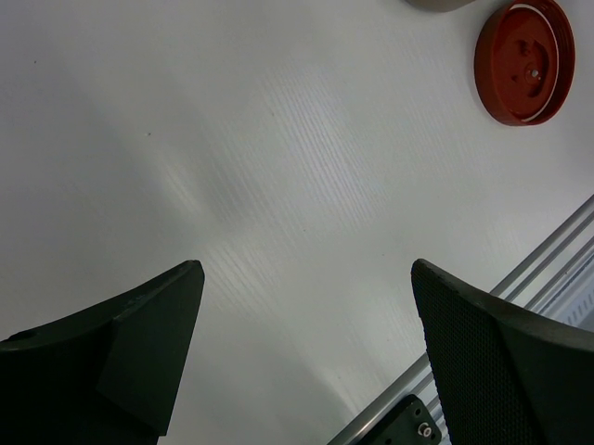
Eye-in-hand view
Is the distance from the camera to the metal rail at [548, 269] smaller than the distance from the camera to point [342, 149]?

No.

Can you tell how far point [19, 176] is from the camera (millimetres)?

210 millimetres.

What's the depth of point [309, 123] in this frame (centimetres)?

27.6 centimetres.

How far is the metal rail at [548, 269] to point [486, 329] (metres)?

0.410 metres.

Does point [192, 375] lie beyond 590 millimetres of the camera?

No.

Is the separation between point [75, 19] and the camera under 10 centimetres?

No.

